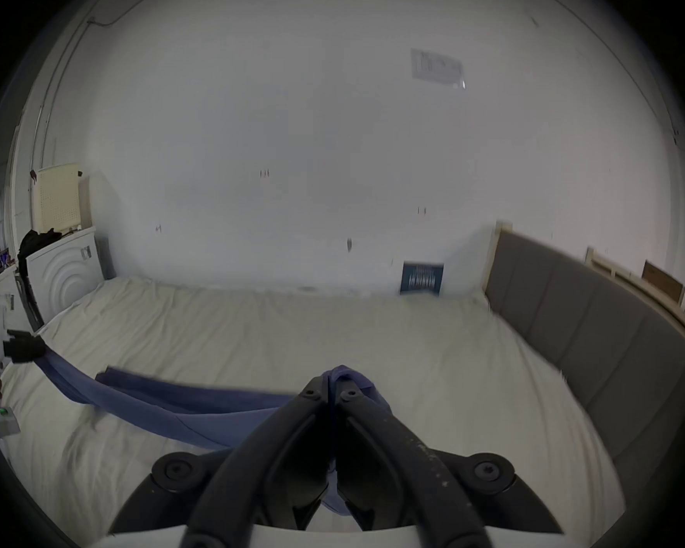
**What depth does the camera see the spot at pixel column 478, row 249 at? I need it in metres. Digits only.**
0.832

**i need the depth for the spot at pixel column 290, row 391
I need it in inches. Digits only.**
15.3

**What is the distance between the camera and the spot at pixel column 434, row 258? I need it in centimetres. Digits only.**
86.0

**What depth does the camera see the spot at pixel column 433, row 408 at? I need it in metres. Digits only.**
0.344

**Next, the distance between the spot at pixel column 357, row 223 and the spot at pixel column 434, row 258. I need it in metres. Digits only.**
0.349

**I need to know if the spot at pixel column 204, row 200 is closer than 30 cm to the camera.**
no

